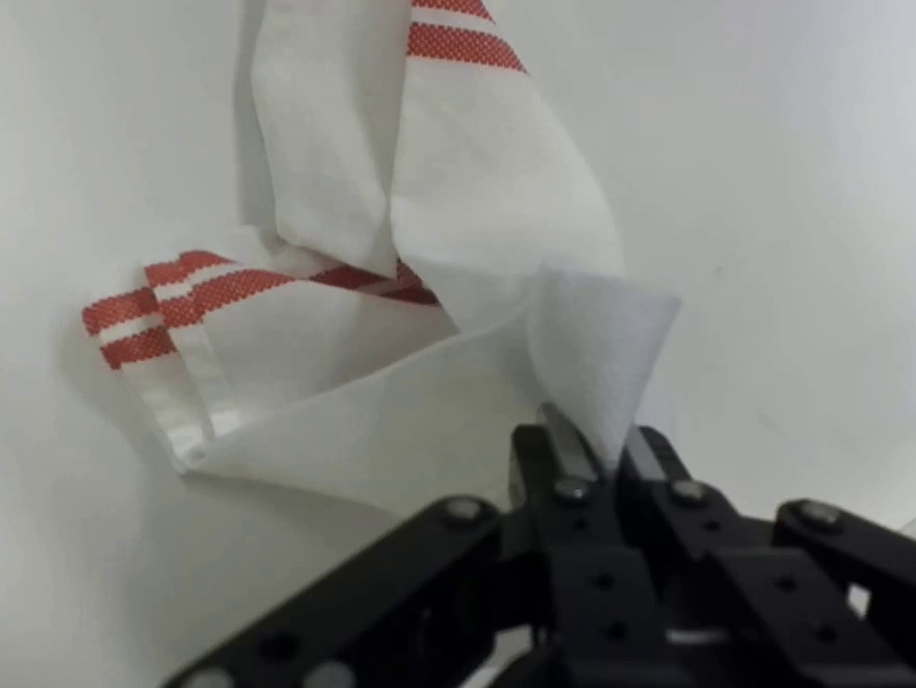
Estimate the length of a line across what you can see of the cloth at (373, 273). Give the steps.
True size ≈ 17.9 cm
Opposite edges: (151, 419), (572, 144)
Size in pixels = √((572 − 151)² + (419 − 144)²) = 503 px
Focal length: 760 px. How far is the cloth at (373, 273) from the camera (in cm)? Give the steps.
Distance from the camera = focal length × true size / size in pixels = 760 × 17.9 / 503 = 27.0 cm
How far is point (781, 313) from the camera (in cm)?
37.5
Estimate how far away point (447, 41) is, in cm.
25.5
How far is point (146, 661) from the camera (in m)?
0.322
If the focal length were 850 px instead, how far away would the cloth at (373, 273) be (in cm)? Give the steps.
Distance from the camera = focal length × true size / size in pixels = 850 × 17.9 / 503 = 30.2 cm
